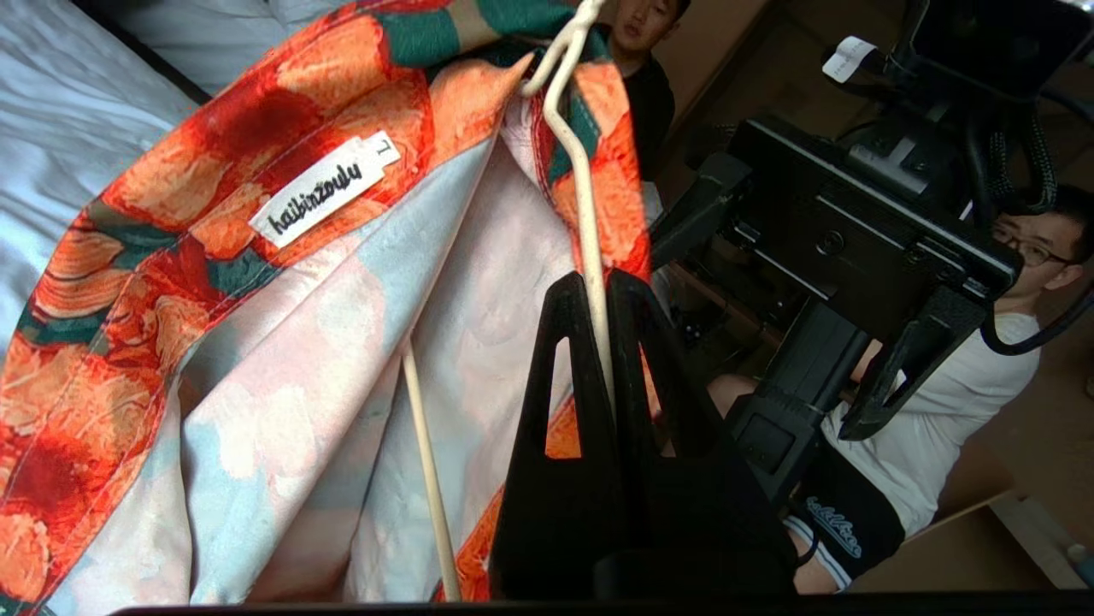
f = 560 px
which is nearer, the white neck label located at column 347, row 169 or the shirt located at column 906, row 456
the white neck label
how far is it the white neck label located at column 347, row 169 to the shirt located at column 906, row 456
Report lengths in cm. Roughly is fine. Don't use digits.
one hundred forty-three centimetres
